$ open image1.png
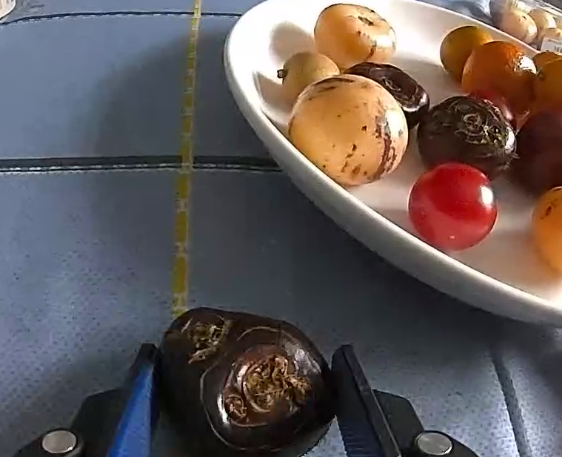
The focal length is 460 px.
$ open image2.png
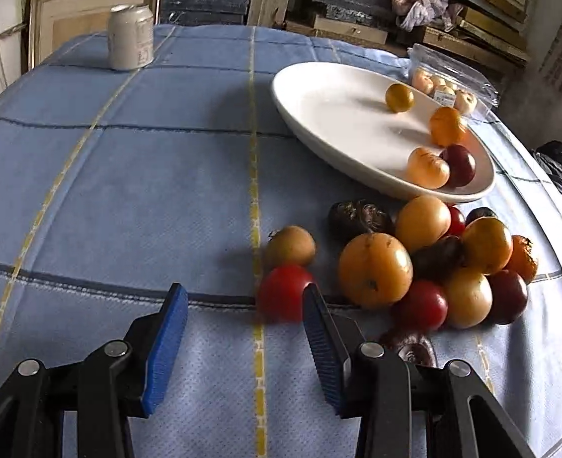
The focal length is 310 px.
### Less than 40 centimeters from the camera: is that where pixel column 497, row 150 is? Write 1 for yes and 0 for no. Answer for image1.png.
1

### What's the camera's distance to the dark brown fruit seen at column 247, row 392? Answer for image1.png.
about 10.0 centimeters

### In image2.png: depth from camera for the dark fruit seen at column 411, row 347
about 14.6 centimeters

